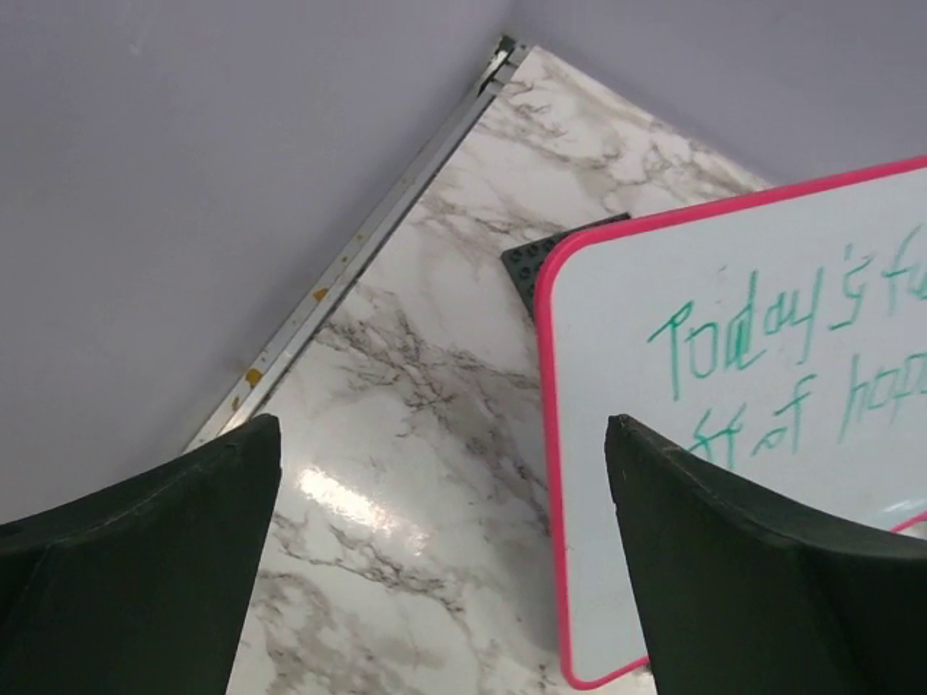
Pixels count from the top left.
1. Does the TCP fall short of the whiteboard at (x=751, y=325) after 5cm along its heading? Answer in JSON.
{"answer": true}
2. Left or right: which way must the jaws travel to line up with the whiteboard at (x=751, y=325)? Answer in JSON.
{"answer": "right"}
